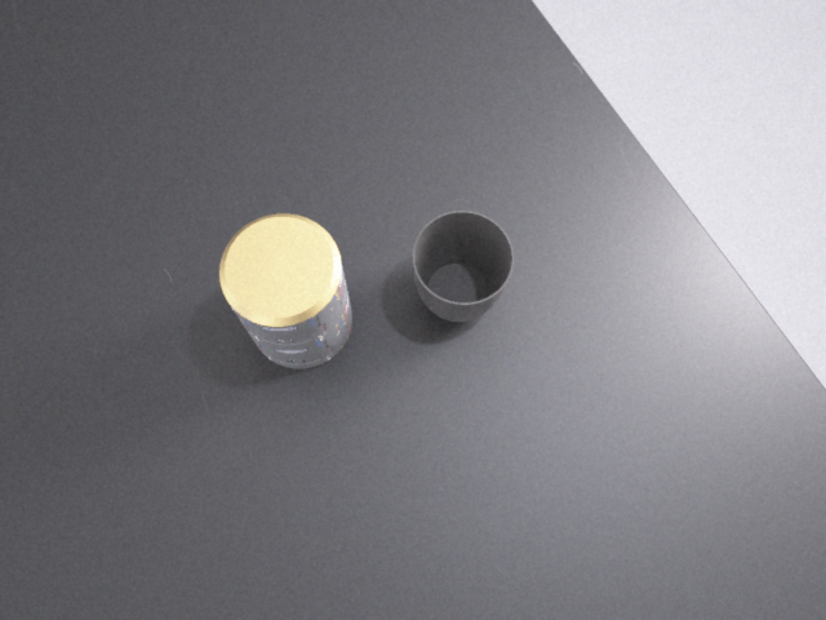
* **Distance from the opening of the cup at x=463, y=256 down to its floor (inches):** 2.7
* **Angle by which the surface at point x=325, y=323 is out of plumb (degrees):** 0
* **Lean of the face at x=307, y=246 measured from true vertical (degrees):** 90
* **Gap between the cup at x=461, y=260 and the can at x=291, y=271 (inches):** 1.8
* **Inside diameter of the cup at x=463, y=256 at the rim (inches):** 2.6
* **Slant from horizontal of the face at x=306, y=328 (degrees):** 90
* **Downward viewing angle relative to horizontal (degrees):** 71
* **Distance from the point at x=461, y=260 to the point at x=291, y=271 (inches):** 6.3
